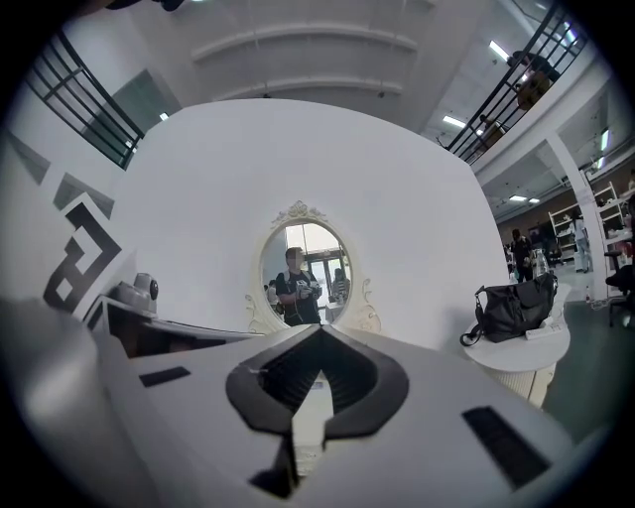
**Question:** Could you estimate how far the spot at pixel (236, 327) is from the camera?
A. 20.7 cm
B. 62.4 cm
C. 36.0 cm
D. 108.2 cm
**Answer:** B

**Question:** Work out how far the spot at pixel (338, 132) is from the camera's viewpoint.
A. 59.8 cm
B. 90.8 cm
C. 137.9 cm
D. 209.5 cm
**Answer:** B

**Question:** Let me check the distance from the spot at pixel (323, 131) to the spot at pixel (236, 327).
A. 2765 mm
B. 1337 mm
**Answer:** B

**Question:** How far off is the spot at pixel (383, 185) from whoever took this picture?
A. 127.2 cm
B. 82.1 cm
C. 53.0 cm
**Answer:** B

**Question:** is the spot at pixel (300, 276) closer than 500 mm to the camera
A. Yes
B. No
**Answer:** B

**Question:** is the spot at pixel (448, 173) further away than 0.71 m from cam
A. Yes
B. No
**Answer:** A

